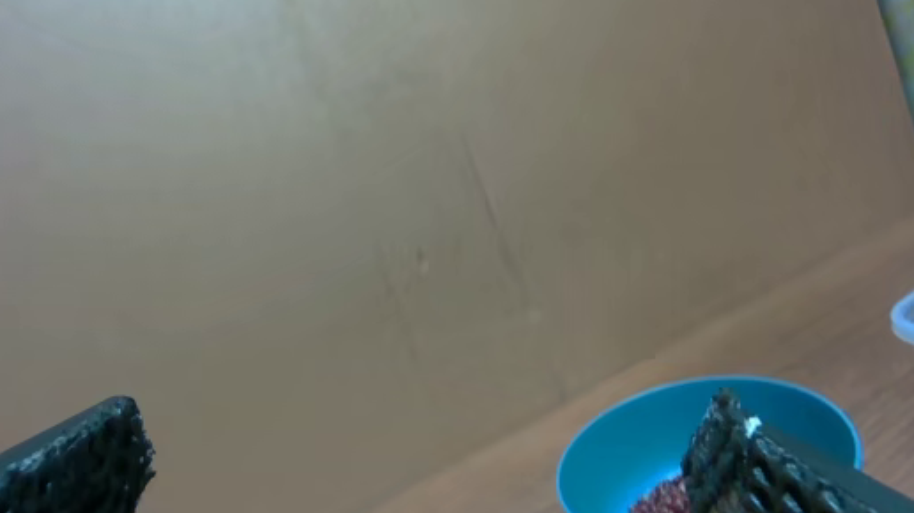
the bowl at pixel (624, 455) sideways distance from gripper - 13.9 centimetres to the right
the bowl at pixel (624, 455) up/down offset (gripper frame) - 25.6 centimetres down
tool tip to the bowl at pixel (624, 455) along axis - 22.6 centimetres
